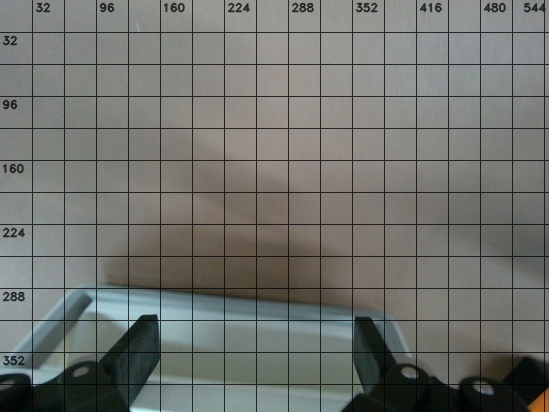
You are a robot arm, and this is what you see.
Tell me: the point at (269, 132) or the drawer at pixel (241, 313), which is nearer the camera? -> The point at (269, 132) sits closer.
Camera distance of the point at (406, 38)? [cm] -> Roughly 20.9 centimetres.
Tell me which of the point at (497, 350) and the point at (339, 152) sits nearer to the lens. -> I'd say the point at (339, 152).
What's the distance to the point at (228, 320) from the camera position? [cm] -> It's roughly 28.5 centimetres from the lens.
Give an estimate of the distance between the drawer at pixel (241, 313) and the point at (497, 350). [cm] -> ~24.2 centimetres
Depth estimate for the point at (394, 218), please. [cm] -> The camera is 26.1 centimetres from the point at (394, 218).
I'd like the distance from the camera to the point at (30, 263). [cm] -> Roughly 30.3 centimetres from the viewpoint.
